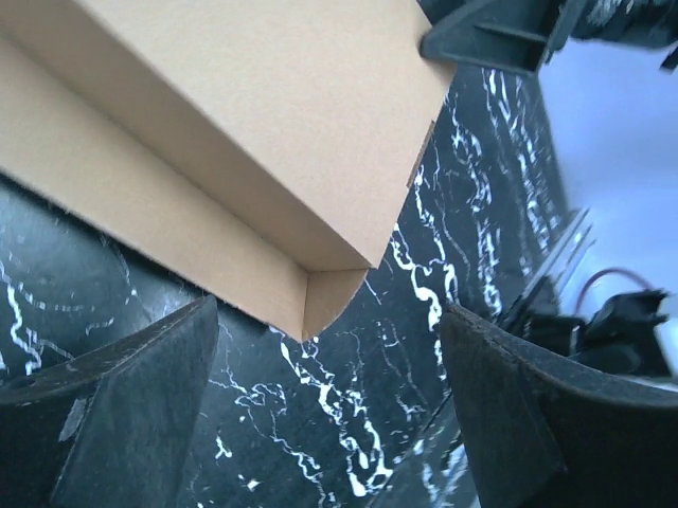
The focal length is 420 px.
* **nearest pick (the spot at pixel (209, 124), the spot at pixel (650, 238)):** The spot at pixel (209, 124).
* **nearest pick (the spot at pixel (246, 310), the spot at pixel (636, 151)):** The spot at pixel (246, 310).
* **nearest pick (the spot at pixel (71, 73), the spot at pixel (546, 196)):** The spot at pixel (71, 73).
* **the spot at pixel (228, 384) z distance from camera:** 24.7 centimeters.
